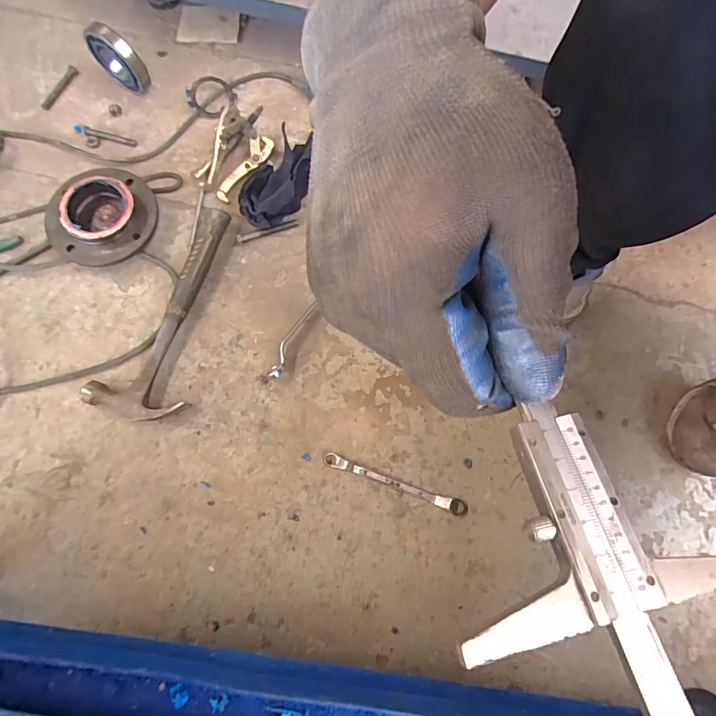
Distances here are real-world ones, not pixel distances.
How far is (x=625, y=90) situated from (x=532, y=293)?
0.165 metres

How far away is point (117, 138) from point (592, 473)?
80.6 cm

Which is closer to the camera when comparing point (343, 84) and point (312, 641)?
point (343, 84)

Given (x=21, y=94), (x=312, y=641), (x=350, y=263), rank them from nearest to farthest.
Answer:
1. (x=350, y=263)
2. (x=312, y=641)
3. (x=21, y=94)

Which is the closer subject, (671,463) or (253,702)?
(253,702)

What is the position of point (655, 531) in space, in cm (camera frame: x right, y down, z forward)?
(39.8, 23.2, 55.7)

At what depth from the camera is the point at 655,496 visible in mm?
568

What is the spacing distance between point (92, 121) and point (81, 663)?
74.6 centimetres

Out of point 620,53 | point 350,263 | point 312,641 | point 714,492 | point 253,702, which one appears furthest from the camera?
point 714,492

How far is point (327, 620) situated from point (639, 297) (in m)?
0.640

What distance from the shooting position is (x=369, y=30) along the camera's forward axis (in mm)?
130

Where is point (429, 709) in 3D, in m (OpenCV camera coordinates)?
(0.056, 0.277, 0.327)

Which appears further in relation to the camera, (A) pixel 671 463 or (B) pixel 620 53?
(A) pixel 671 463

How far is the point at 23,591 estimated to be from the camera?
0.526 metres

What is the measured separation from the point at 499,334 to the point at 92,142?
0.787 meters

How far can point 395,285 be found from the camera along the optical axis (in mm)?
124

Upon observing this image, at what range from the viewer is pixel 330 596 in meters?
0.529

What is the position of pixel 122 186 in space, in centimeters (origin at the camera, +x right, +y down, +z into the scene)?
(-33.5, -24.4, 59.2)

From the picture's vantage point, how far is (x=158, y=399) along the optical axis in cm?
58.4

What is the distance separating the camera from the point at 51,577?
528mm

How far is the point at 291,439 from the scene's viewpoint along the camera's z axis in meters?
0.576

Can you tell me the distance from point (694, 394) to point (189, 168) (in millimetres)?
816

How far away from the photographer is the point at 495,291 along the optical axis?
5.27 inches
